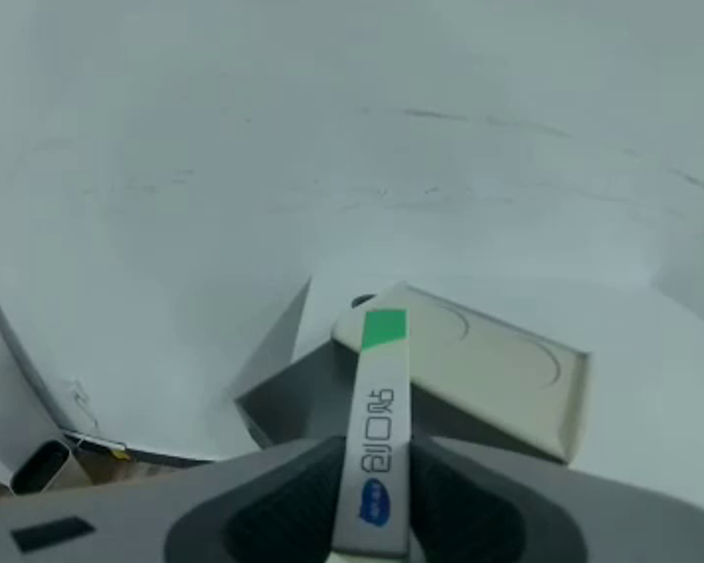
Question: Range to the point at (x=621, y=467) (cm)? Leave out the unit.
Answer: 20.3

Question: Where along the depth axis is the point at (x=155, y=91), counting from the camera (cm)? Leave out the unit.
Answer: 42.9

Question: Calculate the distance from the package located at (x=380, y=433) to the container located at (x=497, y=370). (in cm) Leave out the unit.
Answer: 18.9

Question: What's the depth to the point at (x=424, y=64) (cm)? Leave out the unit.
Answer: 41.9

